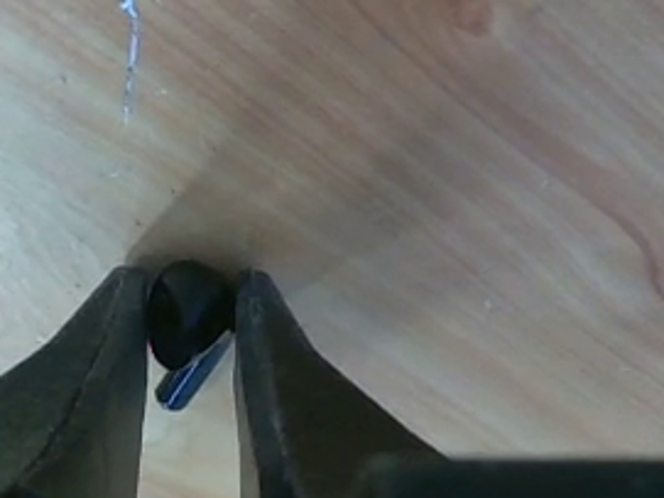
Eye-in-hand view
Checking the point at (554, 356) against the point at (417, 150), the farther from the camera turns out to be the point at (554, 356).
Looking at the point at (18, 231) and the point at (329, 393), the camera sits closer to the point at (329, 393).
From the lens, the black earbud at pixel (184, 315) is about 5.6 in away.
